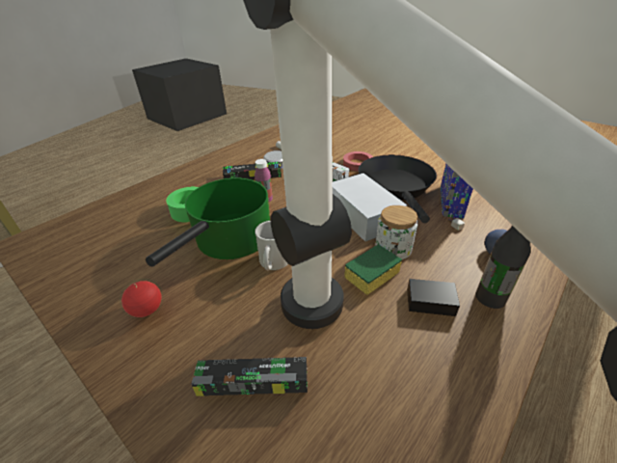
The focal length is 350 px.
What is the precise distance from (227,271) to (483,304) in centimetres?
56.1

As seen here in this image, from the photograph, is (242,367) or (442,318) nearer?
(242,367)

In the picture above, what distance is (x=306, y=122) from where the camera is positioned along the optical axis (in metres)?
0.454

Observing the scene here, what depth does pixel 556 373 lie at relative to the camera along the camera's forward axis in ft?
4.214

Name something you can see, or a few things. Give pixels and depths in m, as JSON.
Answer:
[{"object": "box", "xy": [363, 203], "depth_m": 0.888}, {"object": "jar", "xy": [397, 230], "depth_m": 0.768}, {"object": "pot", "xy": [222, 207], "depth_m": 0.964}]

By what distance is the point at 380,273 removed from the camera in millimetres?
734

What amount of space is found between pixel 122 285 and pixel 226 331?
0.945ft

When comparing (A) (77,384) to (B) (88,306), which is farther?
(A) (77,384)

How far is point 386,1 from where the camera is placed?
293mm

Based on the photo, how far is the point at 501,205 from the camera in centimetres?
24.2

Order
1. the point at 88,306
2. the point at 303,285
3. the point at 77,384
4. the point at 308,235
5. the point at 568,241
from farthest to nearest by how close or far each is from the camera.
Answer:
the point at 77,384 > the point at 88,306 > the point at 303,285 > the point at 308,235 > the point at 568,241

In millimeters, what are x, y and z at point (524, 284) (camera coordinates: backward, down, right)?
(-754, 115, 472)

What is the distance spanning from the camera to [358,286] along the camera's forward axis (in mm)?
751

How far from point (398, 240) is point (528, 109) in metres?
0.567

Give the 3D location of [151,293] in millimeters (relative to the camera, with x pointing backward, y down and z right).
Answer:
(-683, 123, -310)

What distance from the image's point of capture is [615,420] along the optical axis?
1.152 metres

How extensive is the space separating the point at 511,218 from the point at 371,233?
63.2 centimetres

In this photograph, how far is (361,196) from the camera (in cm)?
91.4
